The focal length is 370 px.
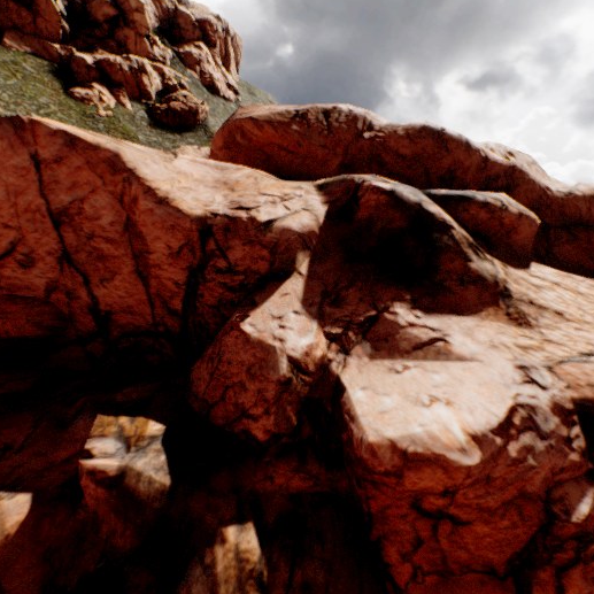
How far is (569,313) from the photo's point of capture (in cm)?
1590

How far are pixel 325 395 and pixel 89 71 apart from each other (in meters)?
60.6

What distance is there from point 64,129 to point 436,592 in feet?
75.4

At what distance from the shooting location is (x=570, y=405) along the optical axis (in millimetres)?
11646

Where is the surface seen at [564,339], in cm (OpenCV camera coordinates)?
(1055, 164, 1426)

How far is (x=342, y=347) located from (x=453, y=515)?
6.20 m

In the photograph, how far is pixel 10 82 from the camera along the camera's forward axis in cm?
4351

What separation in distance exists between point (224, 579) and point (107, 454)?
4.90m

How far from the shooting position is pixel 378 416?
37.3 feet

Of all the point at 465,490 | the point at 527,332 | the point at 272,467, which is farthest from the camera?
the point at 527,332

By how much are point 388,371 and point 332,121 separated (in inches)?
710

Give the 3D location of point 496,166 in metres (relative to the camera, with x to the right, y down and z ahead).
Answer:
(12.31, -8.09, 21.94)

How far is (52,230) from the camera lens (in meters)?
17.2

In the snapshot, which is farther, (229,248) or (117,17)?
(117,17)

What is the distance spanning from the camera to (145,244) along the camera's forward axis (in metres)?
16.7

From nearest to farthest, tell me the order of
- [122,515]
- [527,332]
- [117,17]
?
1. [122,515]
2. [527,332]
3. [117,17]

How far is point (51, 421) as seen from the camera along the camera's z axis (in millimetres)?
14263

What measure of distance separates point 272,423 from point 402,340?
592 cm

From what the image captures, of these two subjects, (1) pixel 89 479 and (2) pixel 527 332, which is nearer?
(1) pixel 89 479

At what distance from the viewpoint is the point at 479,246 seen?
58.6ft

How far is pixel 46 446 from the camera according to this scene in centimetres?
1346

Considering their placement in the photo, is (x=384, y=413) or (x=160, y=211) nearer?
(x=384, y=413)

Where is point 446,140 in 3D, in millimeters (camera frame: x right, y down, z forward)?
(9107, -9541, 21737)
